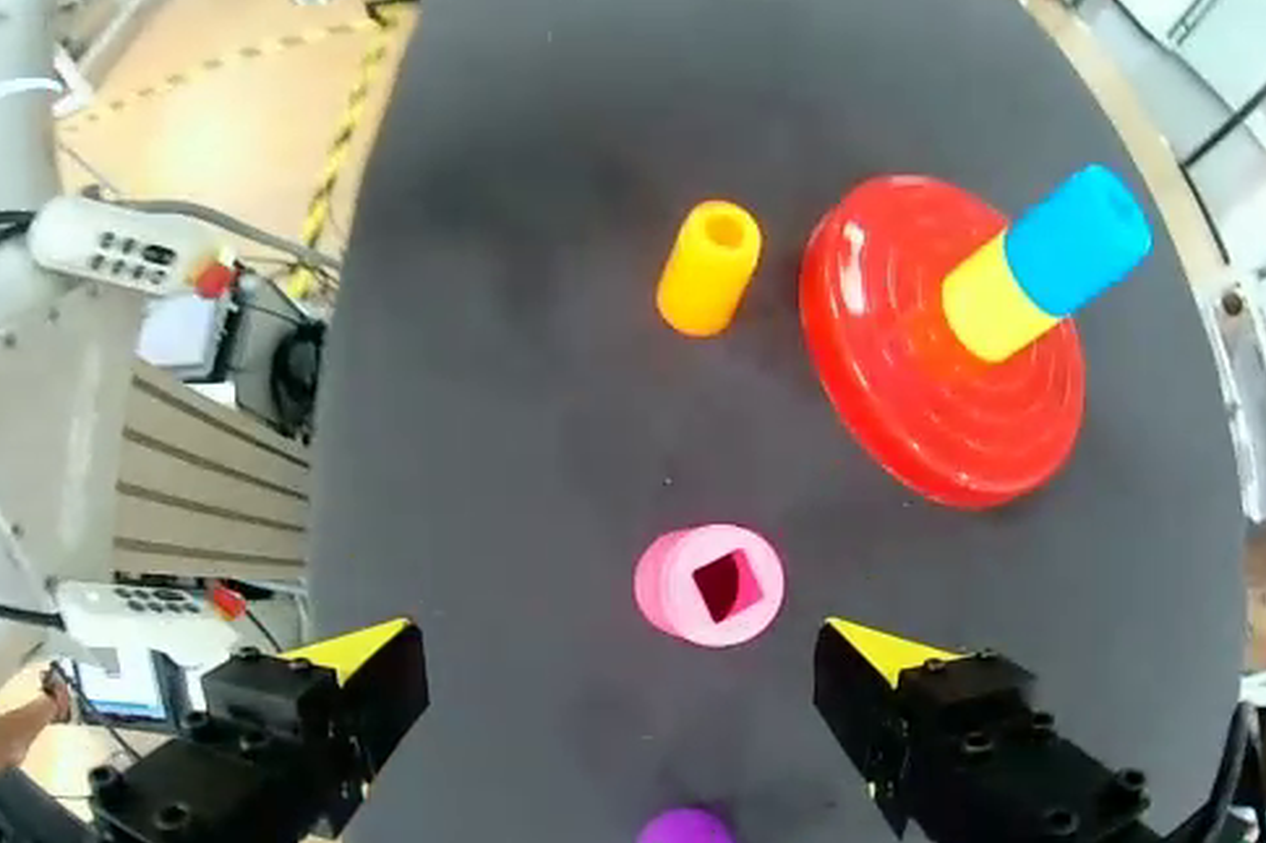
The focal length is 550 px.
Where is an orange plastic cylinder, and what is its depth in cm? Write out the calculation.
Pixel: (716, 246)
Edges: (672, 252), (744, 284)
Apparent size = sqrt((744 - 672)^2 + (284 - 252)^2) = 79 px
Physical size ≈ 2.8 cm
Distance from the camera = focal length * physical size / apparent size = 550 * 2.8 / 79 = 19.5 cm
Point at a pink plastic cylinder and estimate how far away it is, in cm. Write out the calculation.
Pixel: (706, 583)
Edges: (710, 525), (710, 645)
Apparent size = 645 - 525 = 120 px
Physical size ≈ 3.4 cm
Distance from the camera = focal length * physical size / apparent size = 550 * 3.4 / 120 = 15.6 cm
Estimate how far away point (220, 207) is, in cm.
104.8
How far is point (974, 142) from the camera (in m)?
0.293
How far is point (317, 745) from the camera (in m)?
0.061
